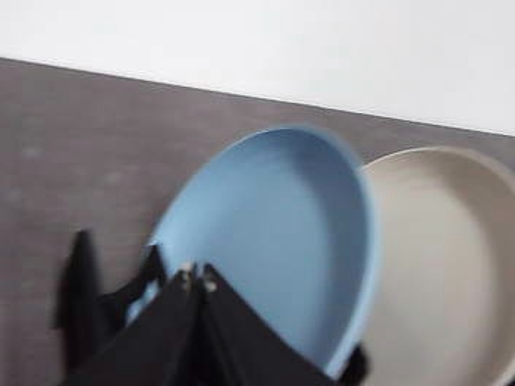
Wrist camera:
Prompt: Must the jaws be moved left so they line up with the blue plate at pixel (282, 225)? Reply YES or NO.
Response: NO.

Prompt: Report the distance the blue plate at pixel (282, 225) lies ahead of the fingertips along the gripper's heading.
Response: 11.0in.

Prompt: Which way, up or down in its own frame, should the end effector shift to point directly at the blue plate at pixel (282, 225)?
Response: Down.

